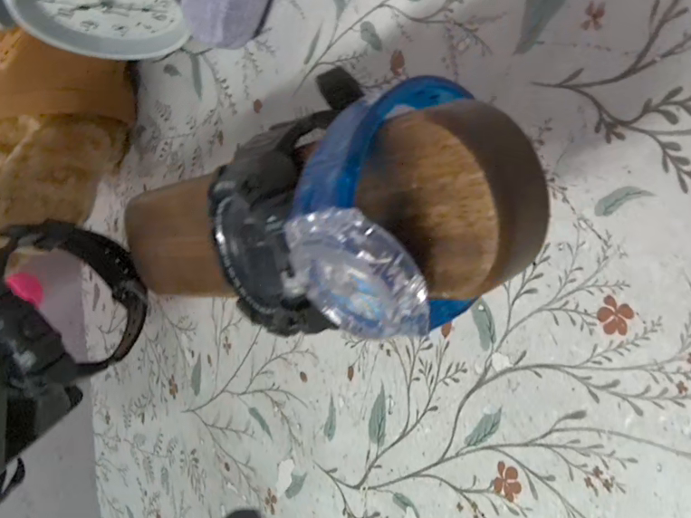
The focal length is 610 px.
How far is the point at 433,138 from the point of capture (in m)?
0.154

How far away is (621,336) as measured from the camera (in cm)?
20.1

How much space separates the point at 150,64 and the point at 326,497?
1.231 ft

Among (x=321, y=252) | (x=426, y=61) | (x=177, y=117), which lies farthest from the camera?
(x=177, y=117)

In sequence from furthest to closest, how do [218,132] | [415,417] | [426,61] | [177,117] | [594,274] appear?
[177,117] > [218,132] > [415,417] > [426,61] > [594,274]

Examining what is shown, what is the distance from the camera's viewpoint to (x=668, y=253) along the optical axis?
18.3 centimetres

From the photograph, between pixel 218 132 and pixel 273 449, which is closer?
pixel 273 449

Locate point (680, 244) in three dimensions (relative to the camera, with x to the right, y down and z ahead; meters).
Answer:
(0.109, -0.004, 0.179)

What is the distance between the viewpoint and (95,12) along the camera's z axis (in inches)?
17.89

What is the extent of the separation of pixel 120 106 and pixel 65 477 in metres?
0.412

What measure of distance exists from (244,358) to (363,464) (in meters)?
0.141

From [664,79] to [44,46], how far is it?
0.519 meters

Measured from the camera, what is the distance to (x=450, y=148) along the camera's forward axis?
0.494 feet

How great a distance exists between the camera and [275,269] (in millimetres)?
207

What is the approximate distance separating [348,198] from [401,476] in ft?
0.630

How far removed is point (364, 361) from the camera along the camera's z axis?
336mm

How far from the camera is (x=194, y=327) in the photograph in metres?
0.522

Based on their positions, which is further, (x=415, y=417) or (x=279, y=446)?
(x=279, y=446)

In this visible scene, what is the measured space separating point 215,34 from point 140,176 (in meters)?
0.238

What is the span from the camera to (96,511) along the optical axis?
80.4 cm

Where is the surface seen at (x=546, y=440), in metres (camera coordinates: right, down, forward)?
(0.080, 0.067, 0.235)

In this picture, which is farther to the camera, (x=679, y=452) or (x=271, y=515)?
(x=271, y=515)

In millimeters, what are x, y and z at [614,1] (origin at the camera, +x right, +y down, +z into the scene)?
(94, -85, 193)
